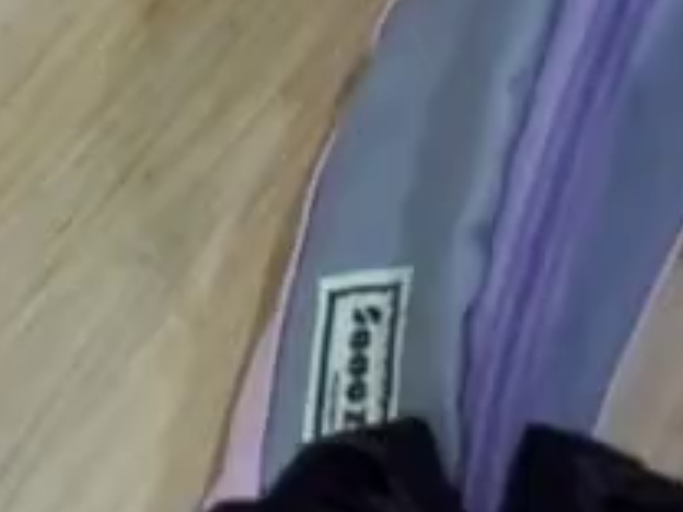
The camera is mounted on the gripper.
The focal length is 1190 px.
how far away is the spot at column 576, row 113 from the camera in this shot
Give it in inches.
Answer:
Around 7.8 in.
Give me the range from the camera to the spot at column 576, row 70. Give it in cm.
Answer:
Around 20.0 cm.
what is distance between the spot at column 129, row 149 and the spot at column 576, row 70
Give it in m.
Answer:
Around 0.134 m.
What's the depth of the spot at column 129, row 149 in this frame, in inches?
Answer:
Around 11.8 in.
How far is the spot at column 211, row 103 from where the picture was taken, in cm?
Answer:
Around 30.9 cm.
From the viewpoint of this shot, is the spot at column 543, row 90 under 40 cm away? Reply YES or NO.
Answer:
YES.
